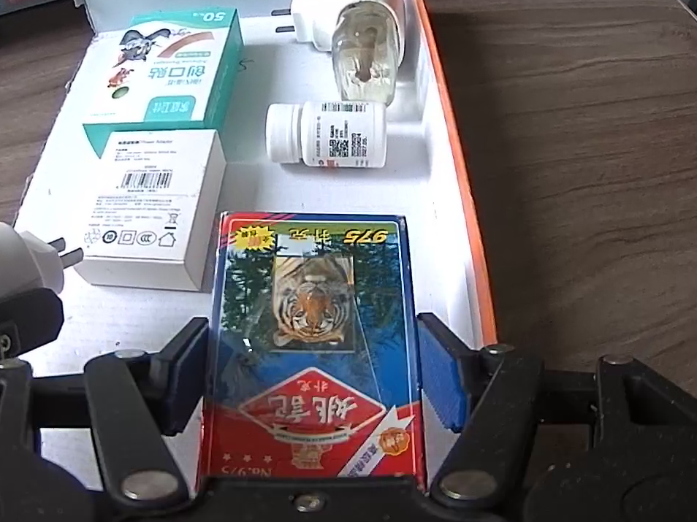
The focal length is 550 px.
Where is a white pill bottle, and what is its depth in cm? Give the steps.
Position in the image: (315, 131)
Endpoints: (266, 134), (386, 134)
Size in the image = 386 - 266 = 120 px
Actual size: about 5.7 cm
Depth = focal length * actual size / size in the image = 550 * 5.7 / 120 = 26.1 cm
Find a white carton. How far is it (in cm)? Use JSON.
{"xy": [150, 210], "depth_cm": 23.3}
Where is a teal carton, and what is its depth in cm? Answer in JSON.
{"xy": [169, 68], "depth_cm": 28.5}
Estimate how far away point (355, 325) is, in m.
0.14
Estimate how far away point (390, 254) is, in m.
0.15
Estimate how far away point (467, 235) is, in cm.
19.6
